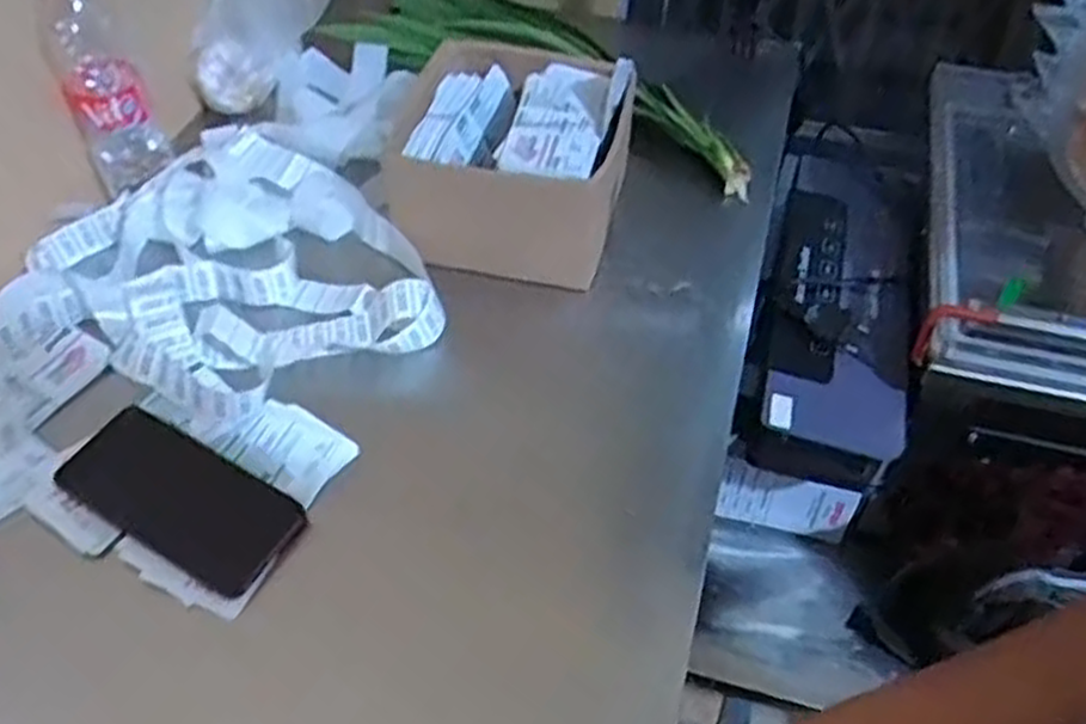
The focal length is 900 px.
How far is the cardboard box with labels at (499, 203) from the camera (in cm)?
78.3
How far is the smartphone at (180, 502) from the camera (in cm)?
61.2
